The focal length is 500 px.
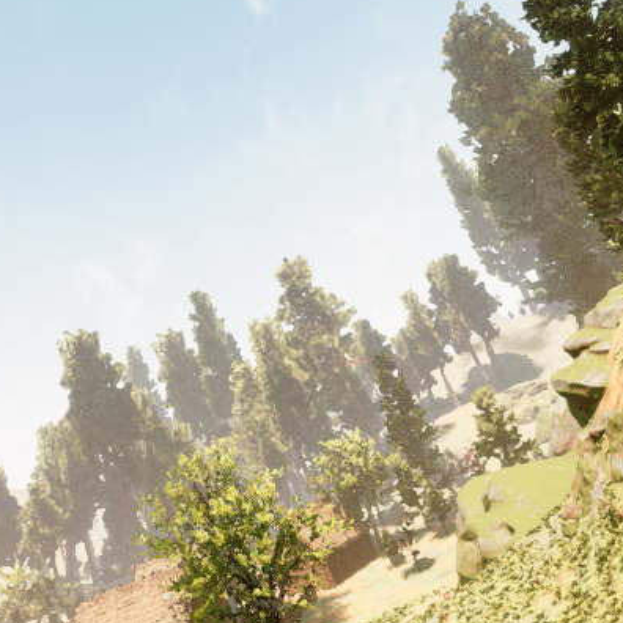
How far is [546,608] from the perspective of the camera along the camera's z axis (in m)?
17.3

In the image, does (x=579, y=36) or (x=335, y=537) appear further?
(x=335, y=537)

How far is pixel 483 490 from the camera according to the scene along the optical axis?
3338 cm

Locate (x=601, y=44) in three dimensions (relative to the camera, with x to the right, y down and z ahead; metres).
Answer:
(12.73, -11.63, 22.67)

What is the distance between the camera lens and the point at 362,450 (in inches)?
2332

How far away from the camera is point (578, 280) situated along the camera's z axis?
67730mm

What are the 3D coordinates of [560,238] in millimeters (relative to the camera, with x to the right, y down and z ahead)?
(34701, -9985, 70887)

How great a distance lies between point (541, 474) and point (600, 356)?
1209 cm

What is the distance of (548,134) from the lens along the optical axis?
66124 millimetres

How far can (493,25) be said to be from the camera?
264ft

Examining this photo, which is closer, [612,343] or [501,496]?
[612,343]

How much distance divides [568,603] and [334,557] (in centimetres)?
4048

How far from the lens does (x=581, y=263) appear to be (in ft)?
224

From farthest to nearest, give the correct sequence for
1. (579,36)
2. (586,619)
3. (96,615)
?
(96,615), (579,36), (586,619)

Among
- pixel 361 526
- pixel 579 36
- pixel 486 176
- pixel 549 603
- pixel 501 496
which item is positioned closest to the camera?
pixel 549 603

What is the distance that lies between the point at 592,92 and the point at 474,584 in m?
23.1

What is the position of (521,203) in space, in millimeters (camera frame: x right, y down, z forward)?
(32763, -16598, 79620)

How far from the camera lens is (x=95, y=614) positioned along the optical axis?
1890 inches

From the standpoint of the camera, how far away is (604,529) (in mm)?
16727

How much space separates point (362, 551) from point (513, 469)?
29.7 meters

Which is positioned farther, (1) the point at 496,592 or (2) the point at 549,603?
(1) the point at 496,592

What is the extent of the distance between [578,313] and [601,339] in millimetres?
57208

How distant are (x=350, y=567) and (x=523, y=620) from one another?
39.6 meters
